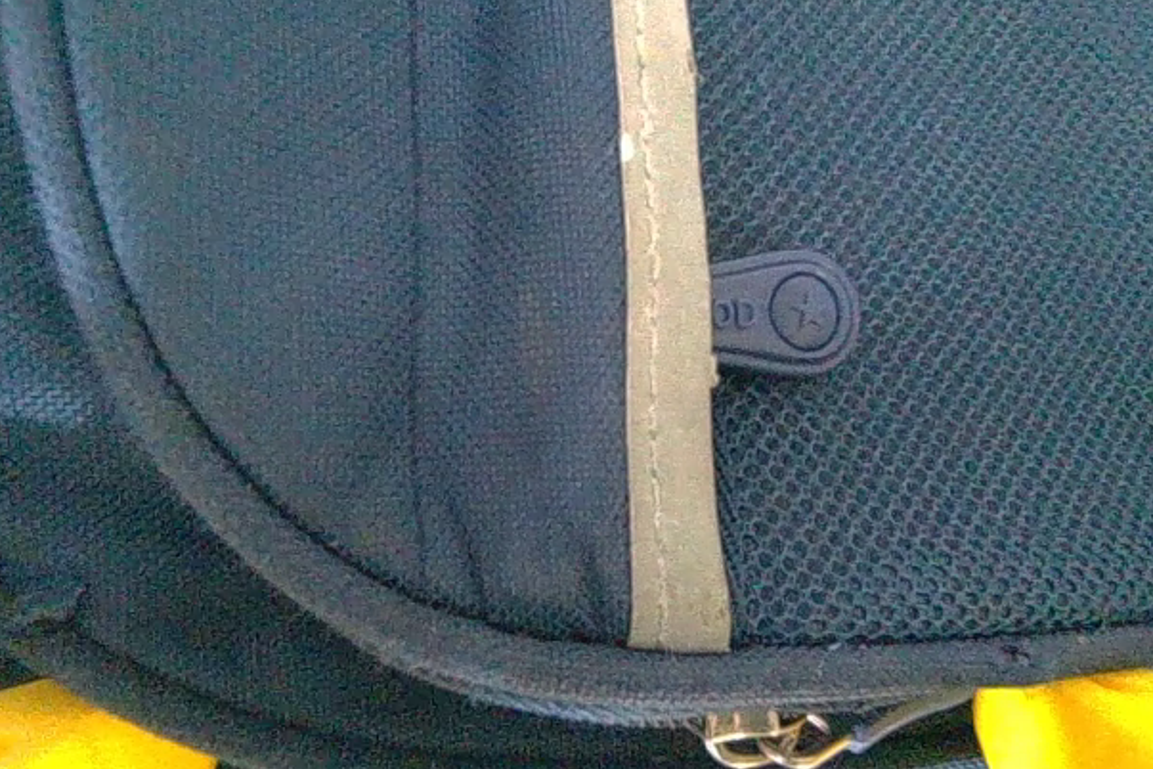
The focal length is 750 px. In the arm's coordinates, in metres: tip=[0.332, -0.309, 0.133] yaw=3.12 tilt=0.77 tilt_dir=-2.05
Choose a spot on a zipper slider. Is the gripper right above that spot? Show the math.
Zipper slider: pixel (777, 741)
Where the gripper would land: (595, 689)
Error right in the image ≈ 0.019 m
Error up in the image ≈ -0.006 m
Image right, in the arm's axes = (cos(yaw), sin(yaw)) = (cos(3.12), sin(3.12)) = (-1.000, 0.022)
Image up, in the arm's axes = (-sin(yaw), cos(yaw)) = (-0.022, -1.000)
Move = error right × image right + error up × image up = 0.019 × (-1.000, 0.022) + (-0.006) × (-0.022, -1.000) = (-0.019, 0.006) m
Goal = tip + move = (0.332, -0.309) + (-0.019, 0.006) = (0.313, -0.303) m
Length of the move = √((-0.019)² + 0.006²) = 0.01992 m
Lined up (within 0.02 m)? 0.01992 < 0.02, so yes
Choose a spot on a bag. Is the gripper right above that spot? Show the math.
Bag: pixel (373, 483)
Where the gripper would land: (595, 689)
Error right in the image ≈ -0.029 m
Error up in the image ≈ 0.024 m
Image right, in the arm's axes = (cos(yaw), sin(yaw)) = (cos(3.12), sin(3.12)) = (-1.000, 0.022)
Image up, in the arm's axes = (-sin(yaw), cos(yaw)) = (-0.022, -1.000)
Move = error right × image right + error up × image up = -0.029 × (-1.000, 0.022) + 0.024 × (-0.022, -1.000) = (0.028, -0.025) m
Goal = tip + move = (0.332, -0.309) + (0.028, -0.025) = (0.360, -0.334) m
Length of the move = √(0.028² + (-0.025)²) = 0.038 m
Lined up (within 0.02 m)? 0.038 ≥ 0.02, so no
